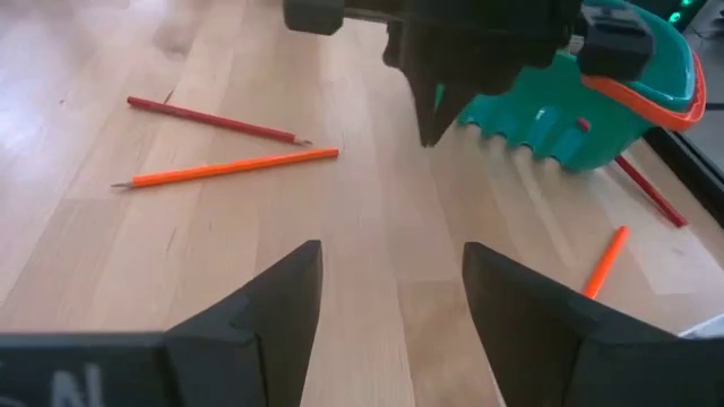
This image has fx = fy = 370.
From the jaws, how far left or right is the red pencil located at (648, 189)?
right by 24.2 centimetres
Along the gripper's pointing direction, how far is the fingertip plane from the red pencil located at (648, 189)?
21.1 centimetres
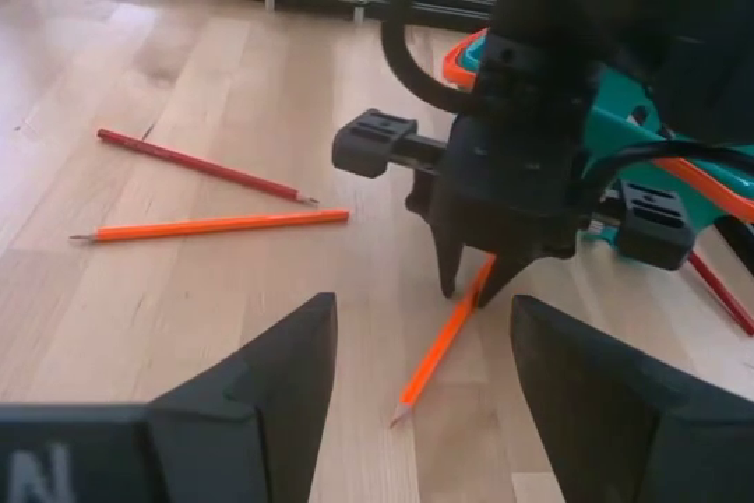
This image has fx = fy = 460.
From the jaws, how far left or right is the orange pencil located at (446, 343)?
right by 3.0 centimetres
Along the gripper's pointing direction, how far is the fingertip plane from the orange pencil located at (446, 343)?
13.7 centimetres
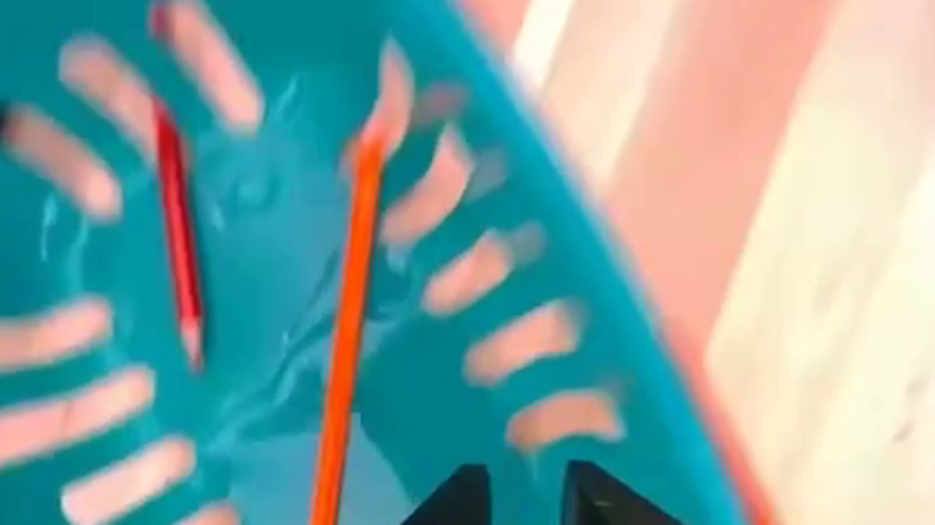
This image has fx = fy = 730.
From the jaws, how far left or right is the red pencil located at (176, 224)?
left by 9.8 centimetres
Along the gripper's pointing direction, how far is the fingertip plane from the red pencil located at (176, 224)?
13.1 centimetres
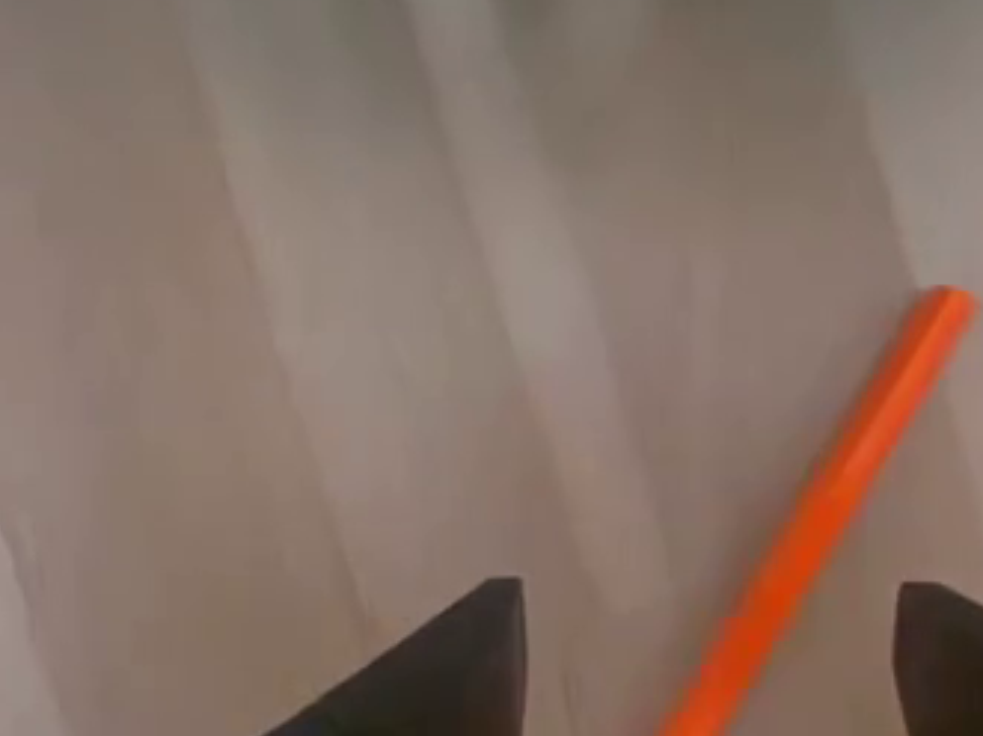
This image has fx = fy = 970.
From the jaws, how far left or right is the thin orange pencil located at (755, 621)?
right by 1.2 centimetres
Along the gripper's pointing direction, how far is the fingertip plane from the thin orange pencil located at (755, 621)?
3.3 centimetres
